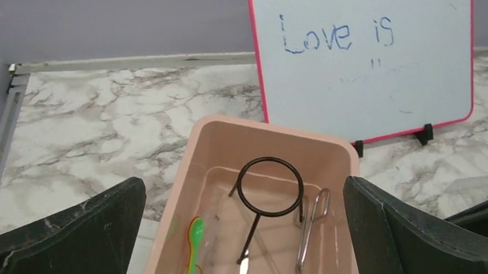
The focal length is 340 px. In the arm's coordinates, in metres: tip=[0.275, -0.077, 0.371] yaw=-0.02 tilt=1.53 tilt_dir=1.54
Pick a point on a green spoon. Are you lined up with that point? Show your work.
Green spoon: pixel (195, 231)
Where the gripper would land if lowered straight down: below the image
Offset right in the image ≈ -0.039 m
Offset up in the image ≈ 0.094 m
Image right, in the arm's axes = (cos(yaw), sin(yaw)) = (cos(-0.02), sin(-0.02)) = (1.000, -0.020)
Image up, in the arm's axes = (-sin(yaw), cos(yaw)) = (0.020, 1.000)
Move = offset right × image right + offset up × image up = -0.039 × (1.000, -0.020) + 0.094 × (0.020, 1.000) = (-0.037, 0.095) m
Target = tip + move = (0.275, -0.077) + (-0.037, 0.095) = (0.238, 0.018) m
Distance to move = √((-0.037)² + 0.095²) = 0.102 m
Lined up (within 0.02 m)? 0.102 ≥ 0.02, so no
